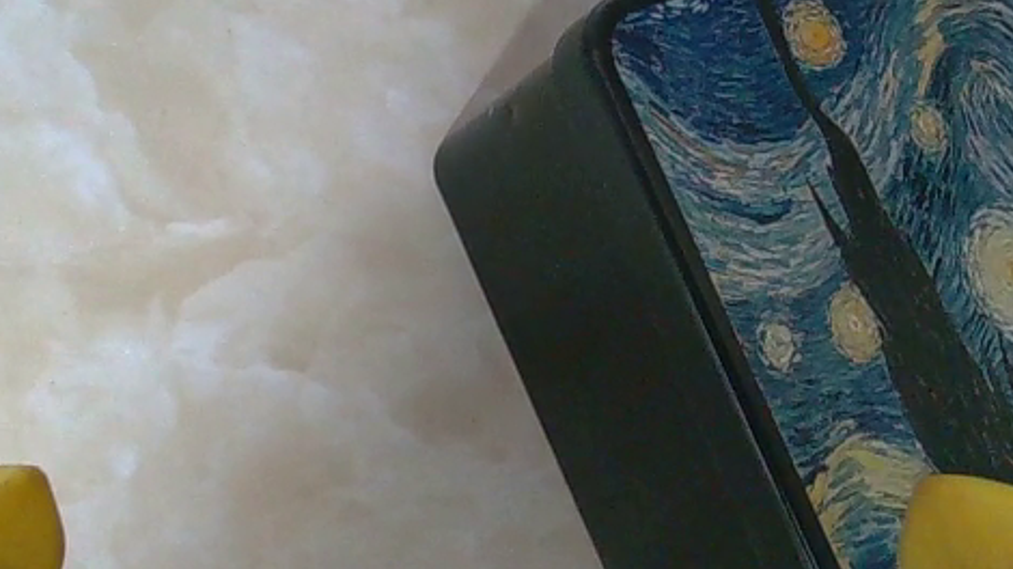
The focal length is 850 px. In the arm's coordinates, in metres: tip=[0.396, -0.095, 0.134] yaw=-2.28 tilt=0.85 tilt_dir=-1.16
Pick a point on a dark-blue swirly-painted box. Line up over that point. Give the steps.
Dark-blue swirly-painted box: at (919, 177)
Going straight down, the gripper lands at: (247, 481)
Gap right in the image ≈ 0.124 m
Gap up in the image ≈ 0.066 m
Image right, in the arm's axes = (cos(yaw), sin(yaw)) = (cos(-2.28), sin(-2.28)) = (-0.651, -0.759)
Image up, in the arm's axes = (-sin(yaw), cos(yaw)) = (0.759, -0.651)
Move = gap right × image right + gap up × image up = 0.124 × (-0.651, -0.759) + 0.066 × (0.759, -0.651) = (-0.031, -0.137) m
New position = tip + move = (0.396, -0.095) + (-0.031, -0.137) = (0.365, -0.232) m
Distance to move = √((-0.031)² + (-0.137)²) = 0.140 m
Lined up to begin with (within 0.02 m)? 0.140 ≥ 0.02, so no
